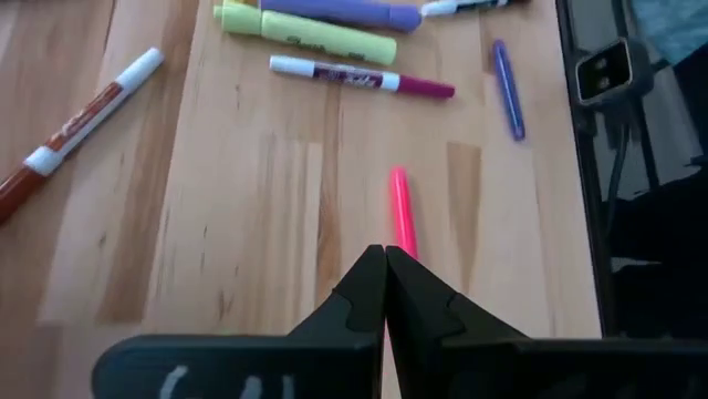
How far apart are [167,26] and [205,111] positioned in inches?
2.38

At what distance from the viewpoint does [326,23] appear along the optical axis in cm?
25.7

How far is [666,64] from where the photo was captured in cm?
188.6

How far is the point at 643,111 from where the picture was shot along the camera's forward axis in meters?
0.286

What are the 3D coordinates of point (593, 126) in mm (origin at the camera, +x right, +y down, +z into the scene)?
(211, -68, 316)

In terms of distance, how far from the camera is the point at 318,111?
240mm

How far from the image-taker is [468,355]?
5.0 centimetres

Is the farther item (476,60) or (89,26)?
(476,60)

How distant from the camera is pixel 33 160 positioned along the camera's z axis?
17.3 centimetres

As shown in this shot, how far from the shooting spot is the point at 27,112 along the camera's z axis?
18.5cm

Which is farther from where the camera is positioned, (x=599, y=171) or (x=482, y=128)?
(x=599, y=171)

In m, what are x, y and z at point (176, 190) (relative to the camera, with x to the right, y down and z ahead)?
(-0.101, -0.007, 0.200)

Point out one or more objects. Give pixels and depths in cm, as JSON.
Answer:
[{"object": "pink marker", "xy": [403, 211], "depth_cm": 23.7}]

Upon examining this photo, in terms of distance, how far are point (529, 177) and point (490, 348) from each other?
275mm

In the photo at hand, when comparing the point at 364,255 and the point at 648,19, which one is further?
the point at 648,19

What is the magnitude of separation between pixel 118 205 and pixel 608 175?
0.362 meters

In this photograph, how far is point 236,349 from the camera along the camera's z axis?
0.112 ft

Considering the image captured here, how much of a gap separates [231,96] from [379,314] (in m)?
0.197
